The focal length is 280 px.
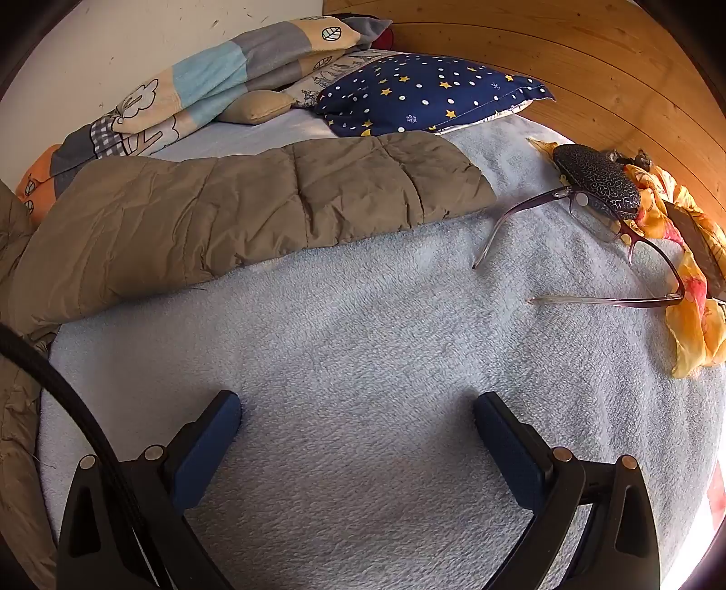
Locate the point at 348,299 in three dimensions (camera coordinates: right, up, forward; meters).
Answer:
(-0.005, 0.006, 0.131)

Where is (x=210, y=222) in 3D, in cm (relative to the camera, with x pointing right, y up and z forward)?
(-8.8, 5.3, 14.2)

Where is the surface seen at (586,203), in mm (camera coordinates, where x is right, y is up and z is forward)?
(203, 97, 170)

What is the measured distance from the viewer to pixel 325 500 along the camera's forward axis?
0.247 feet

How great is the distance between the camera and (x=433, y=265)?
0.148m

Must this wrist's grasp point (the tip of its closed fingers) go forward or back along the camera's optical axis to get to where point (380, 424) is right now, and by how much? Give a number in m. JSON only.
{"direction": "back", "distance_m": 0.036}

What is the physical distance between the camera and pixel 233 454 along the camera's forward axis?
85 millimetres

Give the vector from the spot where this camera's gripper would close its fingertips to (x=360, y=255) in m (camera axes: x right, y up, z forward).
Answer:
(0.000, 0.068, 0.023)

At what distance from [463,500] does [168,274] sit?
170 mm

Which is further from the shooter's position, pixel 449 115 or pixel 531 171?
pixel 449 115

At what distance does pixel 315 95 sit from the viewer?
1.306ft

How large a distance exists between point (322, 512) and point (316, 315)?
8.3cm

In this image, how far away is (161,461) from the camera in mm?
55

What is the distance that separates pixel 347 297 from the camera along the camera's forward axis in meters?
0.132

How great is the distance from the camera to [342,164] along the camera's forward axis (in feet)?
0.613

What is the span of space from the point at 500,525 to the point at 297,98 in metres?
0.614

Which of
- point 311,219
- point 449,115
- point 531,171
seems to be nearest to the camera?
point 311,219

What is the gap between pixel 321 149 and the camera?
20.9 centimetres

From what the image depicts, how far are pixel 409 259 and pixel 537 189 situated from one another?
18.2 centimetres

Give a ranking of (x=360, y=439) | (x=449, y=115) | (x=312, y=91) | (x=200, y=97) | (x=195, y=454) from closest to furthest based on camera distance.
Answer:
(x=195, y=454), (x=360, y=439), (x=449, y=115), (x=200, y=97), (x=312, y=91)

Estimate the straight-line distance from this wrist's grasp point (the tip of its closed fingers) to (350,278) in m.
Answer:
0.055

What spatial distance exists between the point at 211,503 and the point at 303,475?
38 mm

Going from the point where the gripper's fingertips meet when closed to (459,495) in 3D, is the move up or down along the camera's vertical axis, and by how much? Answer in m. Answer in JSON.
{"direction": "down", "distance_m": 0.026}

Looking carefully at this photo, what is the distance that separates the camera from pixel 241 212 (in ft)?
0.484

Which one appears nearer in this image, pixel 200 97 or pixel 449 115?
pixel 449 115

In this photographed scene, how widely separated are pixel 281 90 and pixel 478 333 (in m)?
0.601

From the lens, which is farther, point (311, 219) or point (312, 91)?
point (312, 91)
